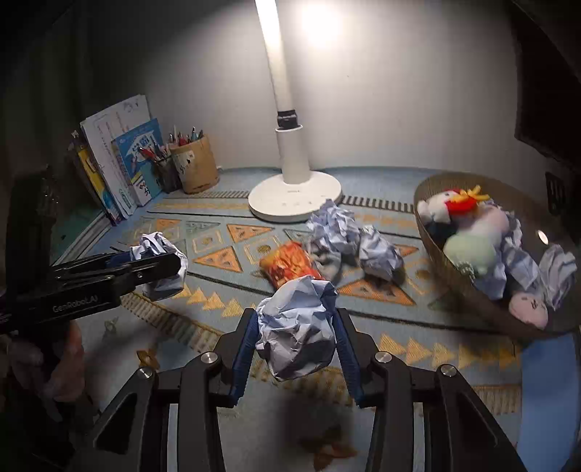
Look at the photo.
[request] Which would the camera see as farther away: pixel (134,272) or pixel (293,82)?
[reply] Pixel (293,82).
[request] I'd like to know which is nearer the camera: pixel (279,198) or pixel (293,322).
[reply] Pixel (293,322).
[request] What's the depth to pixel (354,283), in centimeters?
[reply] 23 cm.
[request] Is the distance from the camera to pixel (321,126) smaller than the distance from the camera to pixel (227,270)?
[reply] Nope.
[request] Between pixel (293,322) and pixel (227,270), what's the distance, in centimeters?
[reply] 19 cm.
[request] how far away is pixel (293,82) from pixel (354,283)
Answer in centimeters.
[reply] 36 cm.
